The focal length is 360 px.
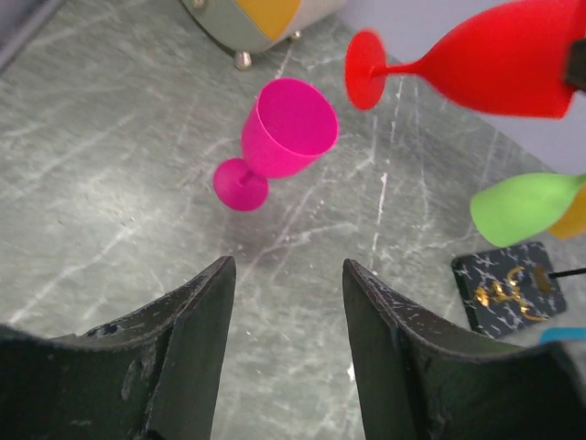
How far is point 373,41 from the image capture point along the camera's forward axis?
338 mm

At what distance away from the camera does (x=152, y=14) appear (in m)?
0.49

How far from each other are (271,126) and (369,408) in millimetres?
333

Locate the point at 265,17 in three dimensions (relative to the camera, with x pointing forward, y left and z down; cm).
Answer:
(42.4, 3.2, -24.4)

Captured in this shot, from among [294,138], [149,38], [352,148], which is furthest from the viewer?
[352,148]

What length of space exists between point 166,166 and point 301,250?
0.660 feet

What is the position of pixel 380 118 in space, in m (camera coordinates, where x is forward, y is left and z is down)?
(0.632, -0.156, -0.183)

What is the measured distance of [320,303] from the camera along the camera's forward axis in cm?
46.8

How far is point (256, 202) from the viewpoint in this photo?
0.47m

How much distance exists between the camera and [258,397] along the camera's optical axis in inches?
15.69

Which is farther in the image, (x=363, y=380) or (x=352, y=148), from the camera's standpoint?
(x=352, y=148)

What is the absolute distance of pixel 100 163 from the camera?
1.308ft

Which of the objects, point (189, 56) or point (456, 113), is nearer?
point (189, 56)

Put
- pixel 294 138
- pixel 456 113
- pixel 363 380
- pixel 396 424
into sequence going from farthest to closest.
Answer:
pixel 456 113
pixel 294 138
pixel 363 380
pixel 396 424

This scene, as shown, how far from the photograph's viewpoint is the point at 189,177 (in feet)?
1.45

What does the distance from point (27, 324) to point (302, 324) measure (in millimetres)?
287

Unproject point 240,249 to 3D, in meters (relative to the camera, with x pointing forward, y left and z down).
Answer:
(0.442, 0.064, 0.034)

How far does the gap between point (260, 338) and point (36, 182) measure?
0.29 metres

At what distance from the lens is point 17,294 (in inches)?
13.04

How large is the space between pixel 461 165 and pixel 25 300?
71.1 cm

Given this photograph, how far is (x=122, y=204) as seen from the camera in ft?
1.30

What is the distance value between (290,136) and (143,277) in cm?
22.1

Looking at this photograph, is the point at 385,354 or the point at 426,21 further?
the point at 426,21
